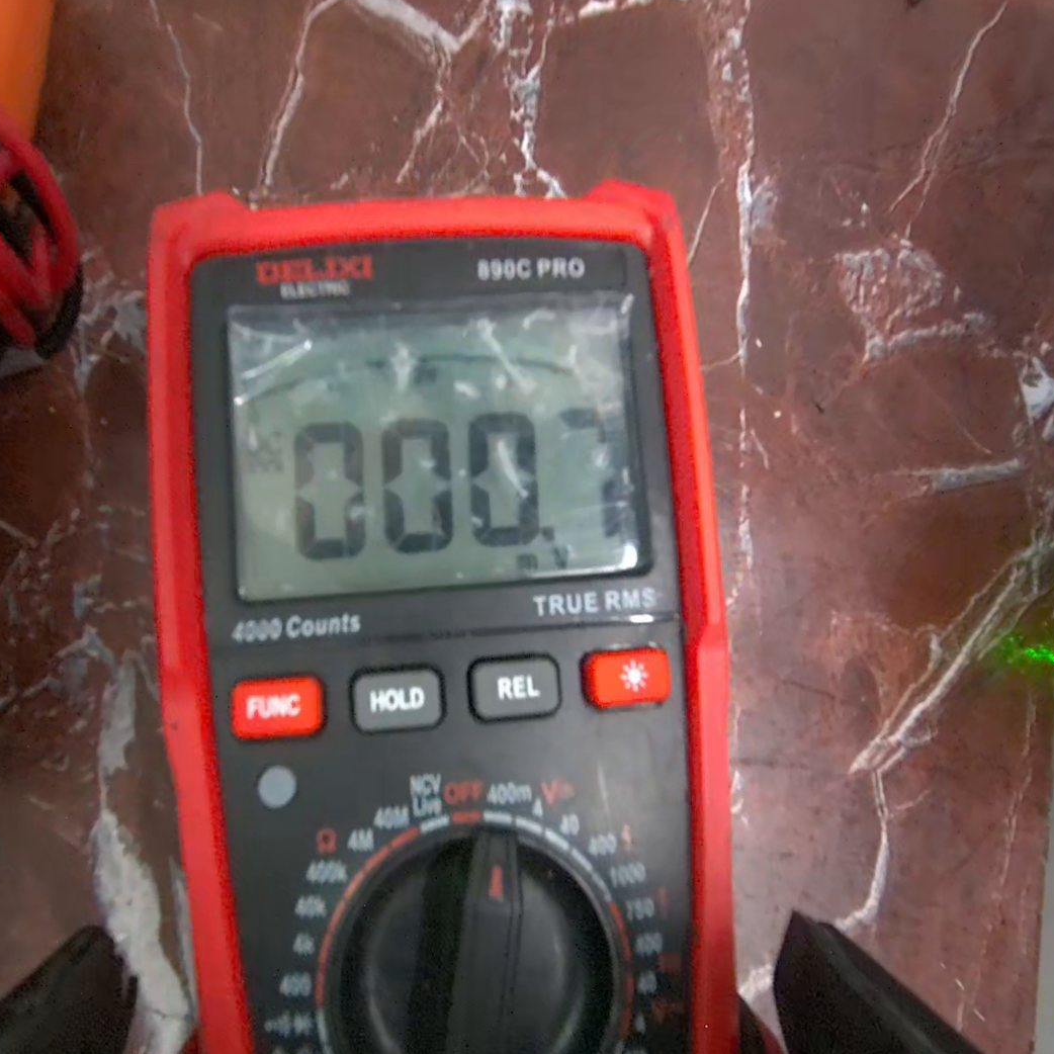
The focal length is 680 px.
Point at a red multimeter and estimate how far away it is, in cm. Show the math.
Location: (443, 581)
Opposite edges: (163, 690), (727, 677)
Apparent size = sqrt((727 - 163)^2 + (690 - 677)^2) = 564 px
Physical size: about 7.2 cm
Distance from the camera = focal length * physical size / apparent size = 680 * 7.2 / 564 = 8.7 cm
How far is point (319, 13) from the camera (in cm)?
14.9
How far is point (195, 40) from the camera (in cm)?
14.6
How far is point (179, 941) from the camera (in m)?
0.133
